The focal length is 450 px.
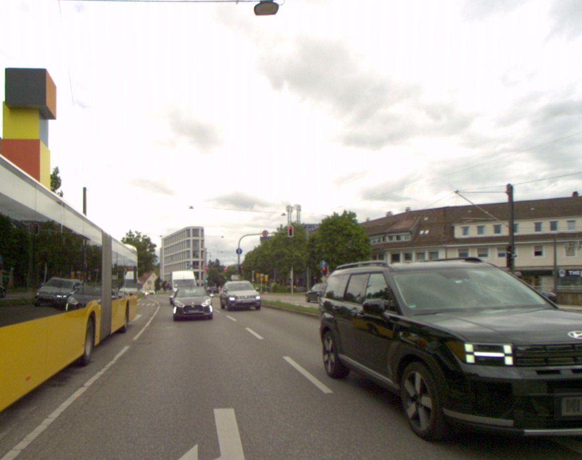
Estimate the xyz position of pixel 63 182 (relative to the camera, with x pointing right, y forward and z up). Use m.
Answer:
(-20.46, 38.48, 4.33)

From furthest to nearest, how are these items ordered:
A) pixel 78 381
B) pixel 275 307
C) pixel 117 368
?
pixel 275 307 > pixel 117 368 > pixel 78 381

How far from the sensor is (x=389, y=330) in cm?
513

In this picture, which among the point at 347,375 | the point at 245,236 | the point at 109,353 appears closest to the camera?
the point at 347,375

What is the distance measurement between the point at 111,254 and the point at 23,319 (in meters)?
6.28

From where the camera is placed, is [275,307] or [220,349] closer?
[220,349]

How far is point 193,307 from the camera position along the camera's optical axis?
18.3m

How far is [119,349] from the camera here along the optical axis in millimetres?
10736

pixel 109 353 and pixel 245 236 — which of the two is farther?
pixel 245 236

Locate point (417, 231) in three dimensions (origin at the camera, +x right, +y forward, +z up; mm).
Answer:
(16840, 67930, -654)

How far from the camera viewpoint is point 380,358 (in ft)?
17.0

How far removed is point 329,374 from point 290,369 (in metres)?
1.56

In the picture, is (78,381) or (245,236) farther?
(245,236)

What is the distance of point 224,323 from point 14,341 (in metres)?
13.8

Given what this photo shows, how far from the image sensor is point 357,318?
241 inches

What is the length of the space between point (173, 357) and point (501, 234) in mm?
60381

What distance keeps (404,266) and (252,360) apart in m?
59.5

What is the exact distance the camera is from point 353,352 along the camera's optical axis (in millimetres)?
5839

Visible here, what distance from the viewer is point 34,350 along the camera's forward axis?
189 inches

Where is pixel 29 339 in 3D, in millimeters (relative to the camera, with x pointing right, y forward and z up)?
(-2984, 4640, -1238)

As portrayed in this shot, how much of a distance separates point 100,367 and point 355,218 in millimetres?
59596

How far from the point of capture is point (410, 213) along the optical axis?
7219 centimetres

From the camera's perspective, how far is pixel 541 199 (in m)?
66.7
